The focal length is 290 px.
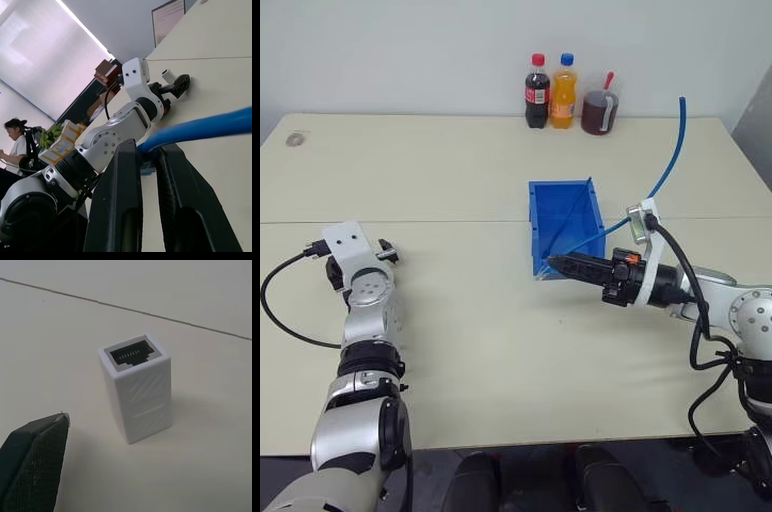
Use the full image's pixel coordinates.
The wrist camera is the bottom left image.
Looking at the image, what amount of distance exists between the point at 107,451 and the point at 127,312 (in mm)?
96

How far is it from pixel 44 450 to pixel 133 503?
33mm

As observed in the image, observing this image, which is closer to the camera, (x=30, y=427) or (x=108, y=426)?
(x=30, y=427)

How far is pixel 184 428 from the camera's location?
10.6cm

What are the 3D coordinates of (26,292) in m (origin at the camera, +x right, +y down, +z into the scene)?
(-0.066, -0.062, 0.197)

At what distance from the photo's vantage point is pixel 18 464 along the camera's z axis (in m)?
0.07

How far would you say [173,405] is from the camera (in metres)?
0.11

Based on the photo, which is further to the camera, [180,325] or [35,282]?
[35,282]

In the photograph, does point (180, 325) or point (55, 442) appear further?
point (180, 325)

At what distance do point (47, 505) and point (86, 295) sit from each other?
0.481ft

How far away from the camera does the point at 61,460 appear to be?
0.09 meters

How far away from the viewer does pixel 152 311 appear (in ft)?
0.56

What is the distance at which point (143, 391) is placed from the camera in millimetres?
91

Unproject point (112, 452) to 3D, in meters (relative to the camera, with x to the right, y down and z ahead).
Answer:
(-0.005, 0.024, 0.103)

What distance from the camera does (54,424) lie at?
0.09 meters

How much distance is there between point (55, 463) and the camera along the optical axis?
0.09 metres

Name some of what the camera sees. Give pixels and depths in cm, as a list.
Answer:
- white coupler (136, 393): 9.1 cm

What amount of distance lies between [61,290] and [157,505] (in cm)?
16.1
